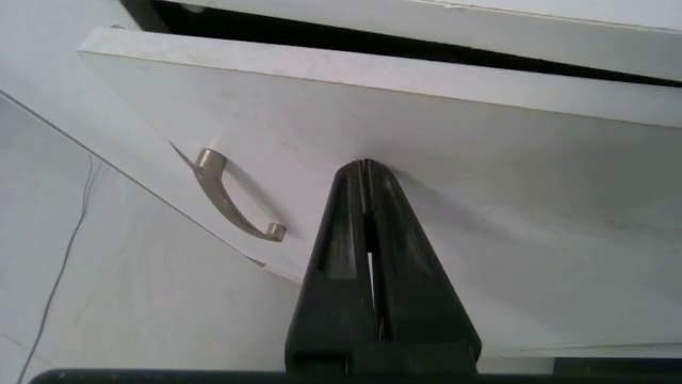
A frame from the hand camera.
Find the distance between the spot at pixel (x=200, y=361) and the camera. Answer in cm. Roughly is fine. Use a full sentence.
The depth of the spot at pixel (x=200, y=361) is 80 cm.
